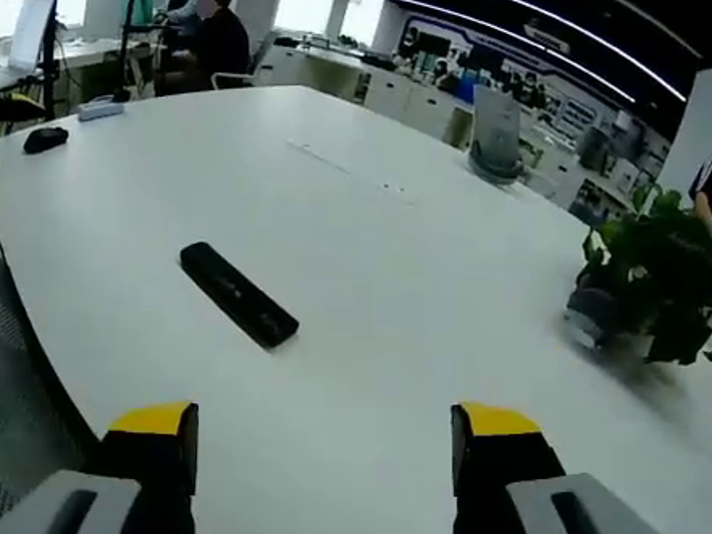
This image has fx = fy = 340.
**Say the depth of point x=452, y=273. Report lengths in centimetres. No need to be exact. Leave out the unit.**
48

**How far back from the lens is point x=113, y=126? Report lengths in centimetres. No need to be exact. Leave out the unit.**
57

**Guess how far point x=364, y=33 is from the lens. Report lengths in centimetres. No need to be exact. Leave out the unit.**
505

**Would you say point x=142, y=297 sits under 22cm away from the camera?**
no

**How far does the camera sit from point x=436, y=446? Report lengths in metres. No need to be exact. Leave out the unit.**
0.27

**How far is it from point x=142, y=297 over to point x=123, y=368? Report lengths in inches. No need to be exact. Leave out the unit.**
3

